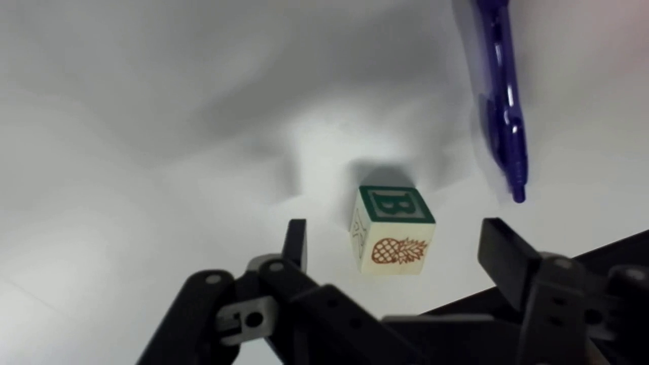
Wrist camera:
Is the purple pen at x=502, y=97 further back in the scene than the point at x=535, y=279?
yes
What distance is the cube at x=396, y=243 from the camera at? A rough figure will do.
16 centimetres
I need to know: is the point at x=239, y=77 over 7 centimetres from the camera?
yes
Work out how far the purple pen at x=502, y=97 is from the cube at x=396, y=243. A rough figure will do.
8 centimetres
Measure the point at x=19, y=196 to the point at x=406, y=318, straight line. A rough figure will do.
18 centimetres
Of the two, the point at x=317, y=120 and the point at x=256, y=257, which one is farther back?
the point at x=256, y=257
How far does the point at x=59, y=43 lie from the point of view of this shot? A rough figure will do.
14 centimetres
